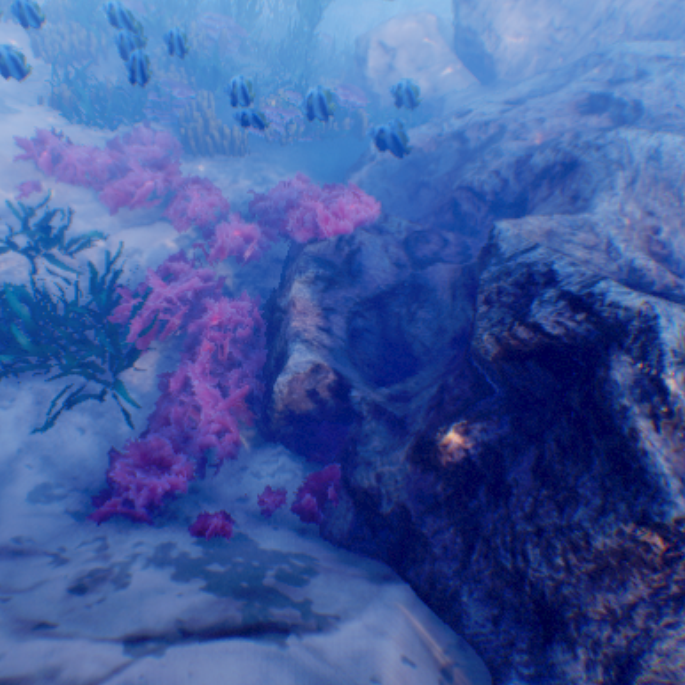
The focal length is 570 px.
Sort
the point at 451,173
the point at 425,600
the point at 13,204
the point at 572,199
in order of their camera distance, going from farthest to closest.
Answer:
the point at 451,173
the point at 13,204
the point at 572,199
the point at 425,600

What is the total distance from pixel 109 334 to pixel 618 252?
228 inches

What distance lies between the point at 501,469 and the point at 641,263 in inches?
100

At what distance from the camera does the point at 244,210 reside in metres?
10.1

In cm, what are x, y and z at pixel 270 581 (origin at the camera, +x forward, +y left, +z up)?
(421, 55, -174)

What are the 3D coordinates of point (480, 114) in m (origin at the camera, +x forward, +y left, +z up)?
(11.29, -2.60, 4.46)

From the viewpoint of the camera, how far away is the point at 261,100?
13.4 metres

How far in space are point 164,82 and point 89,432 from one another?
950 cm

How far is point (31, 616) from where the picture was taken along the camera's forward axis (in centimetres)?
335

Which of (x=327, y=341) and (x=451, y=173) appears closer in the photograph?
(x=327, y=341)

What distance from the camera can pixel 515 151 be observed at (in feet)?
32.1

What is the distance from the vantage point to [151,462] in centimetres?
566

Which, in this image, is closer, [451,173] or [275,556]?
[275,556]

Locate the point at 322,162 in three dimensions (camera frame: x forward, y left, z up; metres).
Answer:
(12.16, 0.49, 3.91)

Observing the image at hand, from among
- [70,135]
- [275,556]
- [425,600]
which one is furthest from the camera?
[70,135]

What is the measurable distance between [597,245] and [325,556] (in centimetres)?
396

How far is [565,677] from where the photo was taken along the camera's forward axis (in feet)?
11.9

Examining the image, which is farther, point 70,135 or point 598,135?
point 70,135

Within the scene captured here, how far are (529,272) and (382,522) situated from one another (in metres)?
2.49

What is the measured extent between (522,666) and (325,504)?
2368 mm

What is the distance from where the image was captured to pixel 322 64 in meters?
16.5

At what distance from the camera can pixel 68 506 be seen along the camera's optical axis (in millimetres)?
5398

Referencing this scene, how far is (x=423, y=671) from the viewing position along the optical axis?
3.56 meters
